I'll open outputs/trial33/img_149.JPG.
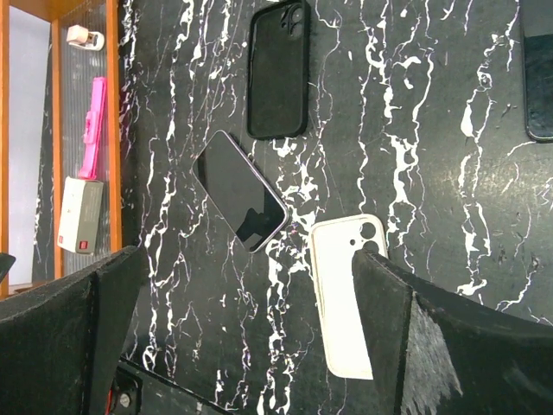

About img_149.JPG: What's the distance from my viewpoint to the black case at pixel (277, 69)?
about 42.4 centimetres
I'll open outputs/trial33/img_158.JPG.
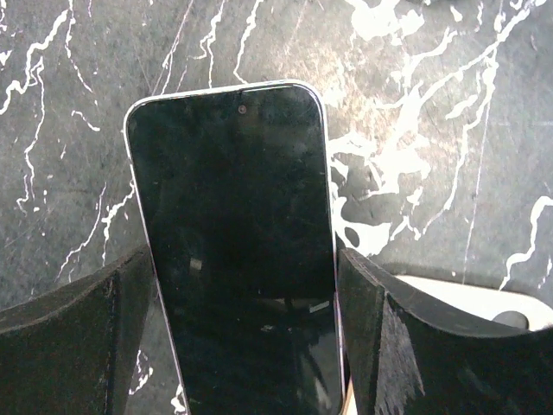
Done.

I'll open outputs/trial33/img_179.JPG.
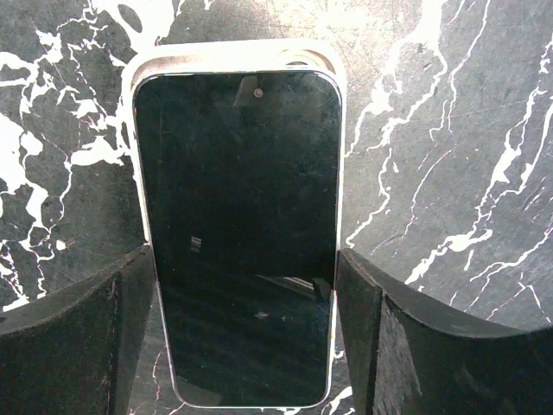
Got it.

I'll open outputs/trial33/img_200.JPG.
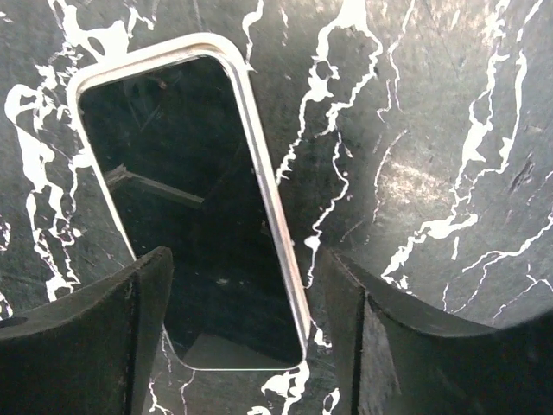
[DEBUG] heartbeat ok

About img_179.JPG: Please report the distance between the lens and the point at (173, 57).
about 12.2 centimetres
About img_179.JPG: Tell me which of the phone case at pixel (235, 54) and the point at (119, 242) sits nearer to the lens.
the phone case at pixel (235, 54)
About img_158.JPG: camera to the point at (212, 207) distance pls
about 14.5 centimetres
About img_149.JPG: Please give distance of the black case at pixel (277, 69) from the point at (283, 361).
about 32.5 centimetres
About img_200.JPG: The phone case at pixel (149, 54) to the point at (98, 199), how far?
about 7.6 centimetres
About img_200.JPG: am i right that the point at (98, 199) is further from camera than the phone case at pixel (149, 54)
yes
